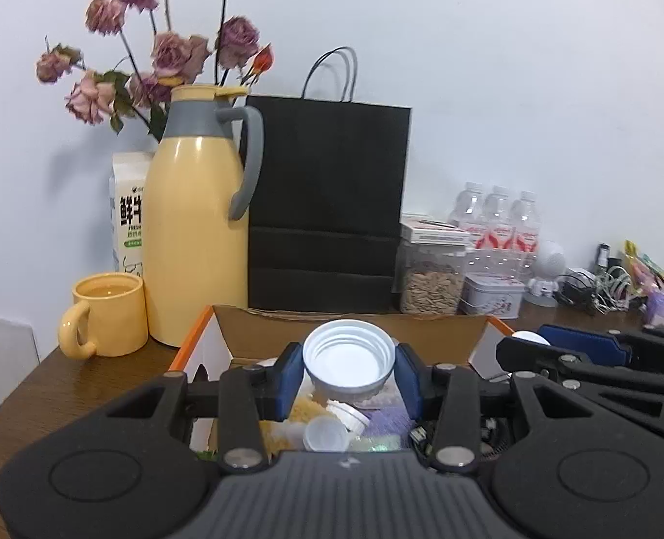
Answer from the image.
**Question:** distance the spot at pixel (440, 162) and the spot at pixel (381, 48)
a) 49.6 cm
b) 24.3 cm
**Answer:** b

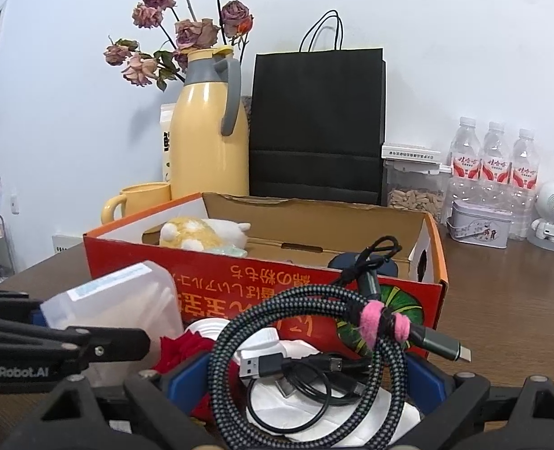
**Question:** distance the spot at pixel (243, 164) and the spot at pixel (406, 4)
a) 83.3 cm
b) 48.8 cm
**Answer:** b

